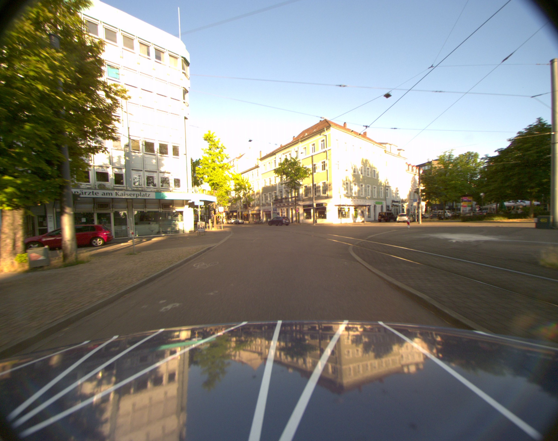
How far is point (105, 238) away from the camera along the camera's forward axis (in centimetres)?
1296

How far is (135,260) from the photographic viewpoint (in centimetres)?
850

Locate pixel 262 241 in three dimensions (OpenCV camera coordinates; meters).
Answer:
(-1.22, 1.26, 13.47)

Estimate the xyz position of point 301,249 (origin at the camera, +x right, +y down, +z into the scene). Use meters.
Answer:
(1.14, 1.39, 10.33)

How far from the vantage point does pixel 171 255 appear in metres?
9.16

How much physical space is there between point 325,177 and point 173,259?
105ft

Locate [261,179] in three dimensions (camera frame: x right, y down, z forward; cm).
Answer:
(-507, -1176, 5293)

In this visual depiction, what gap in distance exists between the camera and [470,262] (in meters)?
6.55

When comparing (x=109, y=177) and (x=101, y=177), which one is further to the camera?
(x=109, y=177)

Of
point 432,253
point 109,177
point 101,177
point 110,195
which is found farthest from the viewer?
point 109,177

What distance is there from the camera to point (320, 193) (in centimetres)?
3668

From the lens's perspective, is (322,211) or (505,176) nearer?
(505,176)

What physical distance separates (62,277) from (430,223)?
32.6 m

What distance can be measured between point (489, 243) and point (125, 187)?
25.8 meters

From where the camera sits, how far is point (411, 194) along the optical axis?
2207 inches

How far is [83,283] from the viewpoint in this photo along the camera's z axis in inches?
217

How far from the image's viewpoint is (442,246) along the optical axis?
946cm

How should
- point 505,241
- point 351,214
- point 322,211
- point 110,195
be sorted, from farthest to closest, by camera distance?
1. point 322,211
2. point 351,214
3. point 110,195
4. point 505,241

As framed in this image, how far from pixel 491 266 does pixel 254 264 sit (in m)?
7.57

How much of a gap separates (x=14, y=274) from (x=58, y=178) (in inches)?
135

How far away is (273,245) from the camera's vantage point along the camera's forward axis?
11202 millimetres

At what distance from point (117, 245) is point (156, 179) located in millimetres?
7567

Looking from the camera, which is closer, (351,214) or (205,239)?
(205,239)
